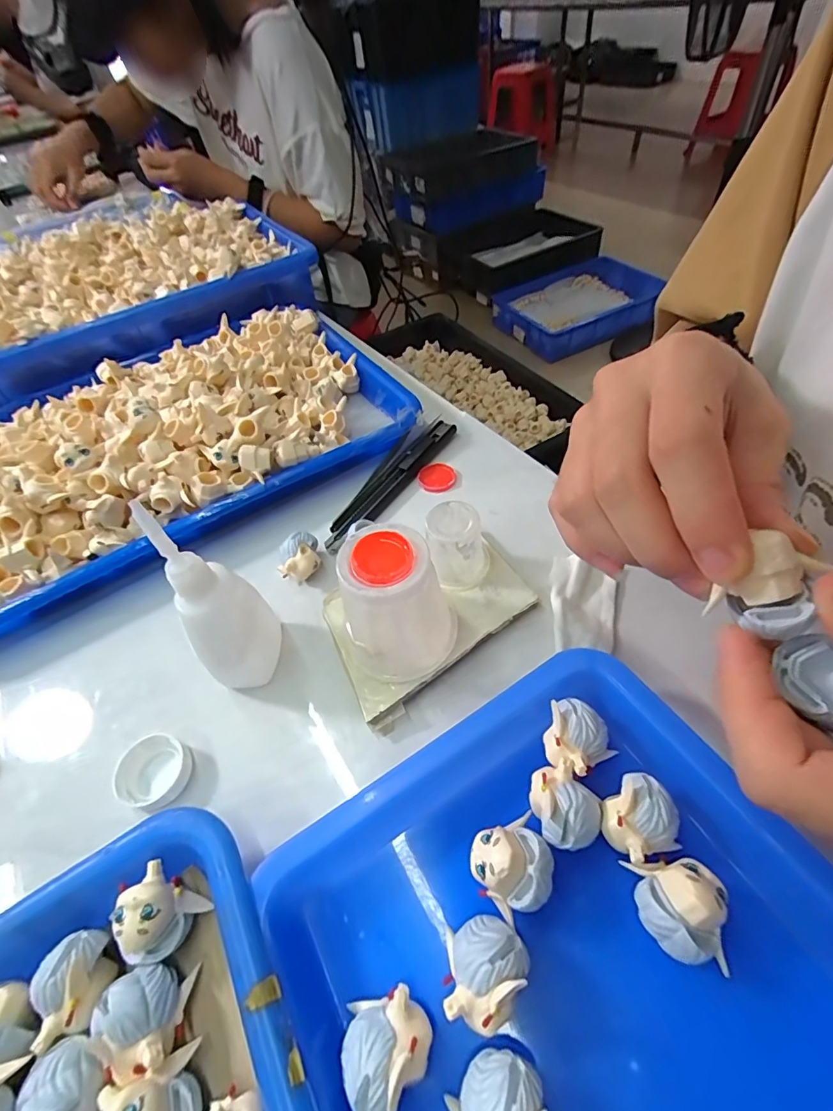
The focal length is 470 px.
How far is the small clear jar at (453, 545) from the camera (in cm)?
25.1
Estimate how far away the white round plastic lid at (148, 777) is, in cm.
21.3
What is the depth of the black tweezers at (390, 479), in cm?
32.1
